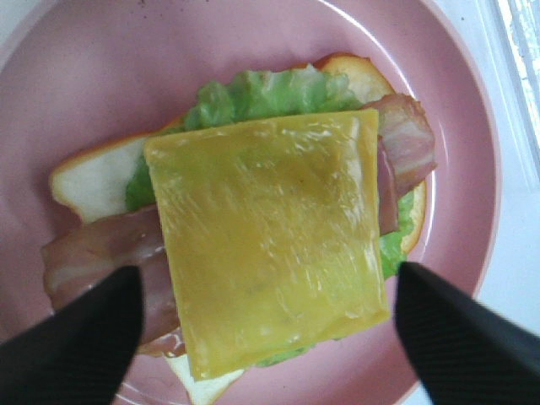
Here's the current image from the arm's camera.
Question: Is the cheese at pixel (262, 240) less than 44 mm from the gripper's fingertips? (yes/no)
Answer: yes

